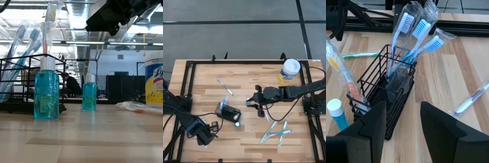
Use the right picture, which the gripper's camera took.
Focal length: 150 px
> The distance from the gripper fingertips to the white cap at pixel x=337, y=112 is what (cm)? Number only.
15
